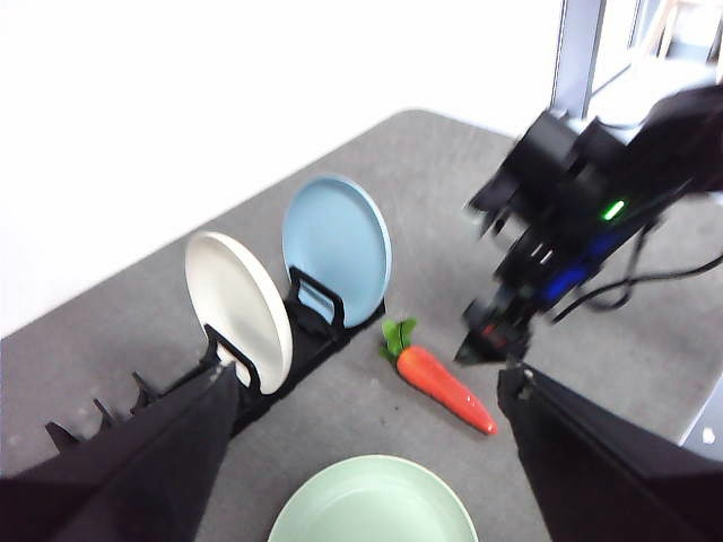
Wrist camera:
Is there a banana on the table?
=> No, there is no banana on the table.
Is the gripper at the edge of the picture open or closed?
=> It is open.
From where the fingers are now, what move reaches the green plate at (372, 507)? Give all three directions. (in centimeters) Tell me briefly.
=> Travel 0.2 cm right, 34.0 cm down and 29.5 cm forward.
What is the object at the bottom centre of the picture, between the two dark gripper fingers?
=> It is a pale green plate.
